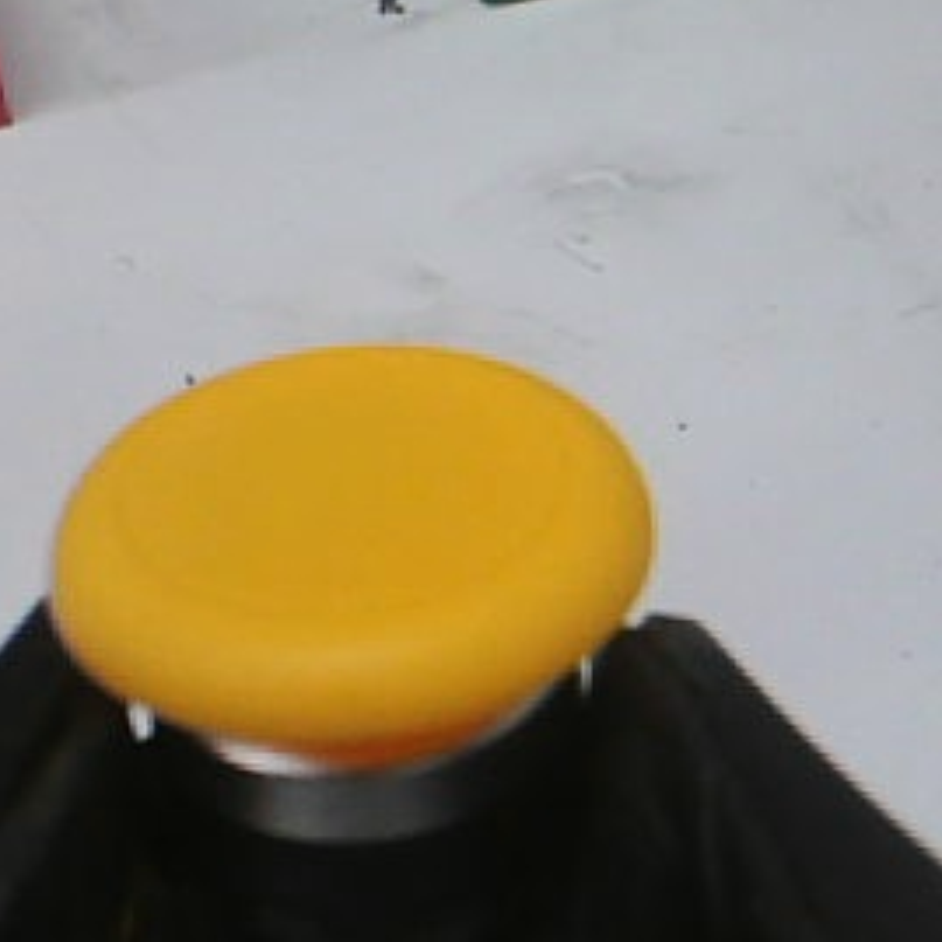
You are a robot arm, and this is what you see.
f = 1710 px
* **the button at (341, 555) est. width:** 3.6 cm.
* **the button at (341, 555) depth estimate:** 10.1 cm.
